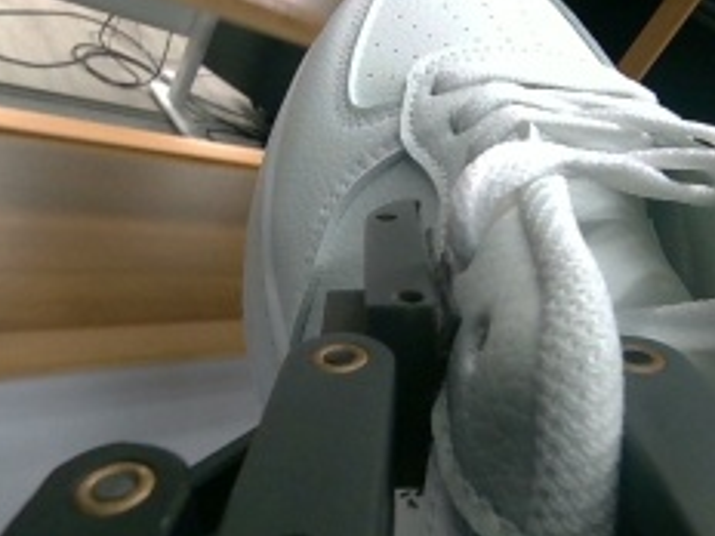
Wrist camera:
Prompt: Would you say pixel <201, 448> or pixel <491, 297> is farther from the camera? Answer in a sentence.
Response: That would be pixel <201, 448>.

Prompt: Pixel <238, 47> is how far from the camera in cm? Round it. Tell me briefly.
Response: Roughly 220 centimeters from the viewpoint.

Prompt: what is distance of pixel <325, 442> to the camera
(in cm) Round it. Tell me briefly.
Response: 6 centimeters or so.

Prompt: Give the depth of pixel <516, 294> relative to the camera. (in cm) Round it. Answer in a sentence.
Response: The depth is 8 centimeters.

